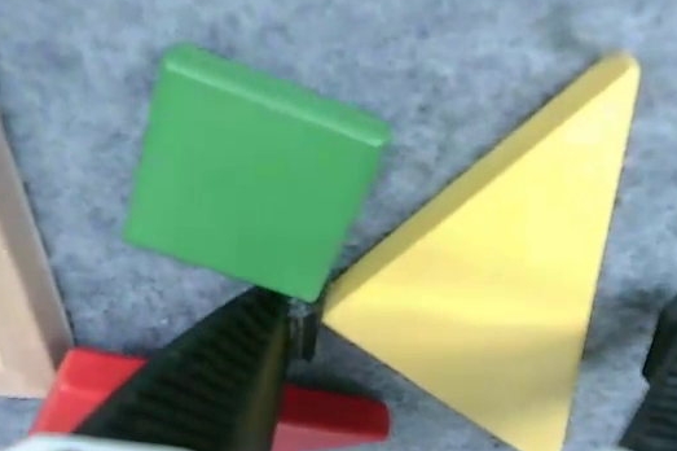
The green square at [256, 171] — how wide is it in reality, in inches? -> 1.3 in
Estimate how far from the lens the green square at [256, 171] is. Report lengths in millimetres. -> 89 mm
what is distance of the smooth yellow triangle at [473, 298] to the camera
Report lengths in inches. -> 4.0 in
